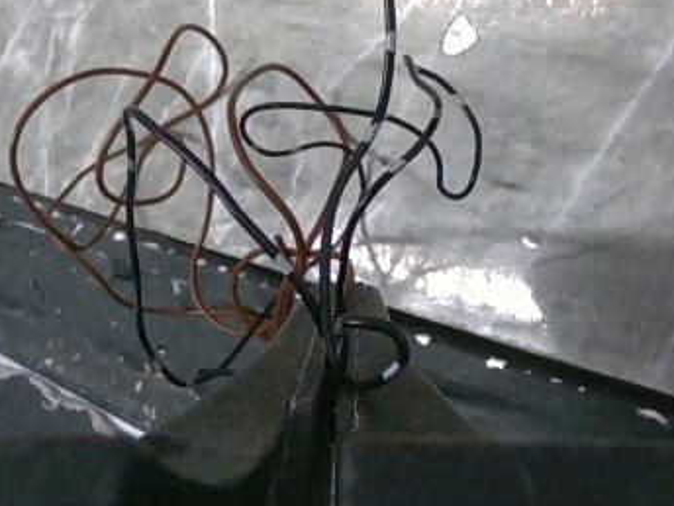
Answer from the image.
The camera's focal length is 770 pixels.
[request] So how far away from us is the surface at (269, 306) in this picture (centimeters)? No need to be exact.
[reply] Approximately 23 cm.
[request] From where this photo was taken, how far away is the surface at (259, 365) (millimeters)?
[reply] About 102 mm from the camera.
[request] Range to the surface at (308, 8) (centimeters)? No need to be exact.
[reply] The depth is 22 cm.
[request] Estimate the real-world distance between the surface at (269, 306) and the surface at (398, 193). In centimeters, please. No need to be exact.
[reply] About 5 cm, straight-line.
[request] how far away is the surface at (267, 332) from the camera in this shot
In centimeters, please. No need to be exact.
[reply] Somewhere near 23 cm.
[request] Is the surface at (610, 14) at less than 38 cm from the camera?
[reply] yes
